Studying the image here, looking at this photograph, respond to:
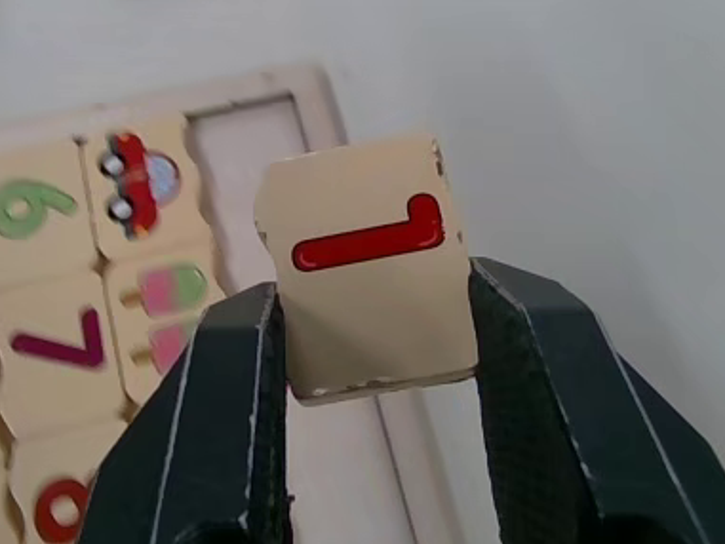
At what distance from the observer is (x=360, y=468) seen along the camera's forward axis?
0.174 m

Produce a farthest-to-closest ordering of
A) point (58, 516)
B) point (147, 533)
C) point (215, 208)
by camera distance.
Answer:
point (215, 208), point (58, 516), point (147, 533)

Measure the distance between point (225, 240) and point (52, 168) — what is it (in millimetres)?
49

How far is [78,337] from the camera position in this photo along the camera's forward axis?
0.172 m

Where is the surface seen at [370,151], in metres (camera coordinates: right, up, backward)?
(0.001, 0.017, -0.104)

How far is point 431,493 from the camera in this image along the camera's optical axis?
175 millimetres

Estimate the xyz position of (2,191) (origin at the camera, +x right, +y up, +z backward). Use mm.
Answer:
(-91, 20, -180)

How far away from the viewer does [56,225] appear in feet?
0.588

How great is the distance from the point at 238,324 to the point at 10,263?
0.116 meters

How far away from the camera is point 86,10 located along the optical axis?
7.88 inches

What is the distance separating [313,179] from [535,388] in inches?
1.72

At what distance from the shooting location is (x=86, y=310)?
0.570 ft

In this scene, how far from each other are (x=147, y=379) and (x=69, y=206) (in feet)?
0.159

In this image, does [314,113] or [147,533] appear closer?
[147,533]

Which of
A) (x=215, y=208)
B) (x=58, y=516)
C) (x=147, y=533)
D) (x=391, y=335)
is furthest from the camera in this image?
(x=215, y=208)

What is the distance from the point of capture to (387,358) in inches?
3.86

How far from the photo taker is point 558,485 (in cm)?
6.9

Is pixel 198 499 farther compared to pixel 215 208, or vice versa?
pixel 215 208

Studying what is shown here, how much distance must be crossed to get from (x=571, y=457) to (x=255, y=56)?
0.531 feet

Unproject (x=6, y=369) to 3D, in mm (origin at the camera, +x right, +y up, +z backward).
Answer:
(-83, -23, -168)

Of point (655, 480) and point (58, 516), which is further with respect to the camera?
point (58, 516)

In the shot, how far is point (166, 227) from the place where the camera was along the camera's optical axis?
7.15 inches
